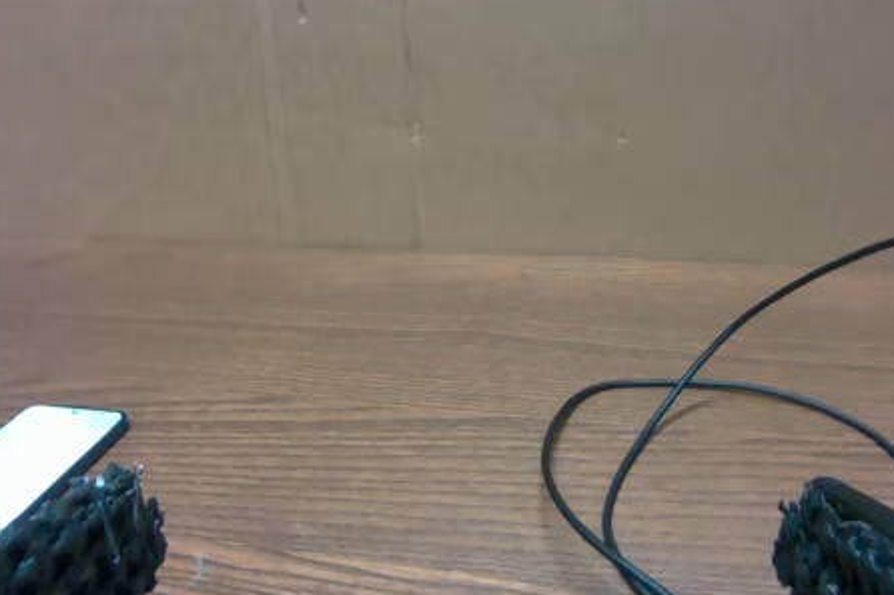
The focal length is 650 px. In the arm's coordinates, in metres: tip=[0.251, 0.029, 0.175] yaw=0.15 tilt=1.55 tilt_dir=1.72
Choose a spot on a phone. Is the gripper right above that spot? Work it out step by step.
Phone: at (19, 469)
Where the gripper would land: below the image
Error right in the image ≈ -0.268 m
Error up in the image ≈ 0.206 m
Image right, in the arm's axes = (cos(yaw), sin(yaw)) = (cos(0.15), sin(0.15)) = (0.989, 0.149)
Image up, in the arm's axes = (-sin(yaw), cos(yaw)) = (-0.149, 0.989)
Move = error right · image right + error up · image up = -0.268 · (0.989, 0.149) + 0.206 · (-0.149, 0.989) = (-0.296, 0.164) m
New position = tip + move = (0.251, 0.029) + (-0.296, 0.164) = (-0.045, 0.193) m
Length of the move = √((-0.296)² + 0.164²) = 0.338 m
Lined up (within 0.02 m)? 0.338 ≥ 0.02, so no
